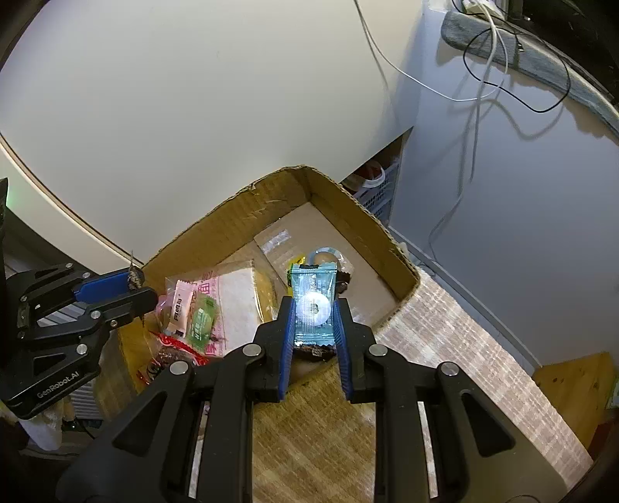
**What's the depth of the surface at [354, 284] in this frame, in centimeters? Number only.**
22.0

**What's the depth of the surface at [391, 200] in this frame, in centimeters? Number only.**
78.4

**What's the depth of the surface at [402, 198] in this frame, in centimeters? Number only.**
74.7

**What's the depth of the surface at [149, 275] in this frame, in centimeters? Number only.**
20.9

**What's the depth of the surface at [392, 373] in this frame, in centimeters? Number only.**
6.6

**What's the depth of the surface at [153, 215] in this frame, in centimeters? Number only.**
22.5

